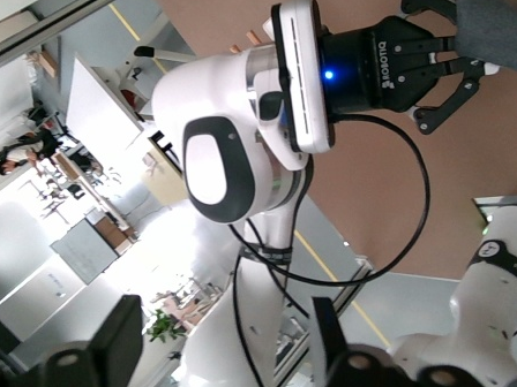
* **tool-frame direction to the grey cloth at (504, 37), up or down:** Up
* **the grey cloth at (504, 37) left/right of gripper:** Right
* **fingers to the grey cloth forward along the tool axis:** 16.9 cm
